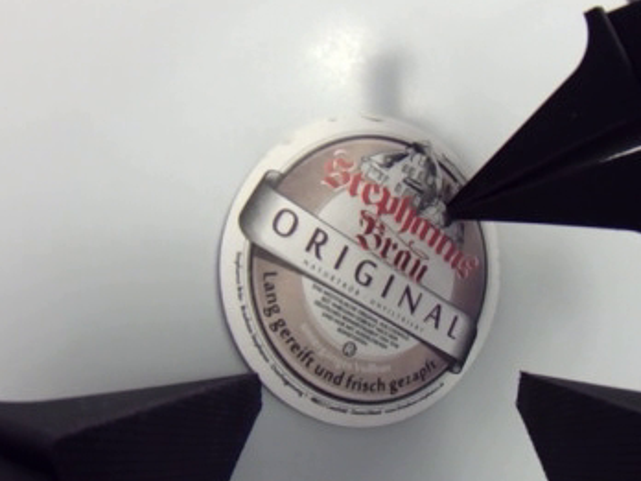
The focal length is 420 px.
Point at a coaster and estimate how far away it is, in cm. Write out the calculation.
Pixel: (352, 277)
Edge pixels: (339, 120), (369, 425)
Span in the image = √((369 − 339)² + (425 − 120)²) = 306 px
True span ≈ 9.8 cm
Depth = focal length × true span / span in the image = 420 × 9.8 / 306 = 13.5 cm
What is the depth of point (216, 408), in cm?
8.2
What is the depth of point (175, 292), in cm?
10.3
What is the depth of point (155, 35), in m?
0.097
